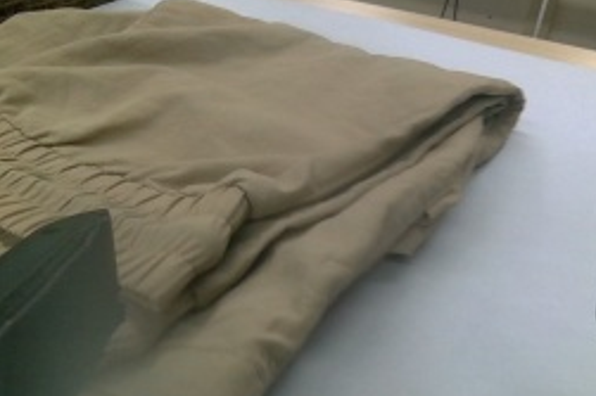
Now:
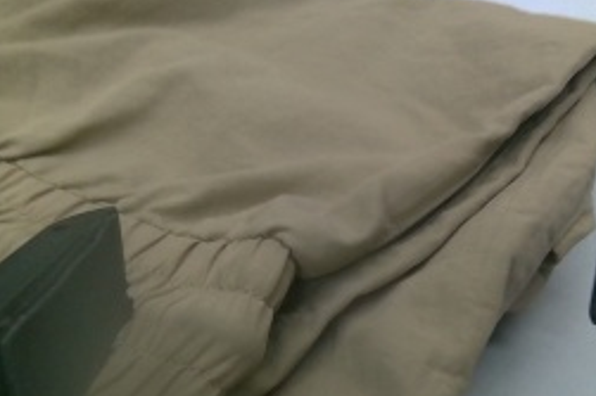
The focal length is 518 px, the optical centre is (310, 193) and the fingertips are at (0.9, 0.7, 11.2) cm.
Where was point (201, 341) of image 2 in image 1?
[182, 238]
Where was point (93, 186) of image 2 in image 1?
[109, 165]
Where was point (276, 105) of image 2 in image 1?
[249, 121]
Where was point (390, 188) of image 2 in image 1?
[316, 162]
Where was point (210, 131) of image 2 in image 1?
[197, 136]
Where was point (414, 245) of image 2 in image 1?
[331, 202]
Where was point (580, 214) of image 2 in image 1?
[448, 191]
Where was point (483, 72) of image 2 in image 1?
[399, 104]
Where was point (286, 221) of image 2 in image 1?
[244, 176]
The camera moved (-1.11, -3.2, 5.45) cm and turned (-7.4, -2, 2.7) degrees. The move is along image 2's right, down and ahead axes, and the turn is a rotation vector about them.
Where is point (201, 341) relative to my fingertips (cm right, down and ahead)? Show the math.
Match in image 1: (182, 238)
Lens distortion: small
With the camera's turn undone = (182, 238) rotated by (7.4, 2, -2.7) degrees = (202, 176)
Parallax in y = 176 - 341 = -165 px
Pixels from centre = 176 - 193 = -17 px
Depth = (focal length * move down - pixels from centre * move ahead) / parallax = (518 * (-3.2) - (-17) * 5.45) / (-165) = (-1657.6 - (-92.65)) / (-165) = -1564.95 / (-165) = 9.5 cm
Right of the camera = (x - centre x) * depth / focal length = (201 - 310) * 9.5 / 518 = -2.0 cm
Down from the camera = (y - centre y) * depth / focal length = (341 - 193) * 9.5 / 518 = 2.7 cm
Offset = (right, down, depth) - fingertips = (-2.0, 2.7, 9.5) - (0.9, 0.7, 11.2) = (-2.9, 2.0, -1.7) cm
If I closed now, would that point be between the fingertips? maybe
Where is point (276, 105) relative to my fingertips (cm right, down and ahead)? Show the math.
Match in image 1: (249, 121)
Lens distortion: small
With the camera's turn undone = (249, 121) rotated by (7.4, 2, -2.7) degrees = (261, 54)
Parallax in y = 54 - 105 = -51 px
Pixels from centre = 54 - 193 = -139 px
Depth = (focal length * move down - pixels from centre * move ahead) / parallax = (518 * (-3.2) - (-139) * 5.45) / (-51) = (-1657.6 - (-757.55)) / (-51) = -900.05 / (-51) = 17.6 cm
Right of the camera = (x - centre x) * depth / focal length = (276 - 310) * 17.6 / 518 = -1.2 cm
Down from the camera = (y - centre y) * depth / focal length = (105 - 193) * 17.6 / 518 = -3.0 cm
Offset = (right, down, depth) - fingertips = (-1.2, -3.0, 17.6) - (0.9, 0.7, 11.2) = (-2.1, -3.7, 6.4) cm
If I closed now, would that point be between the fingertips? no
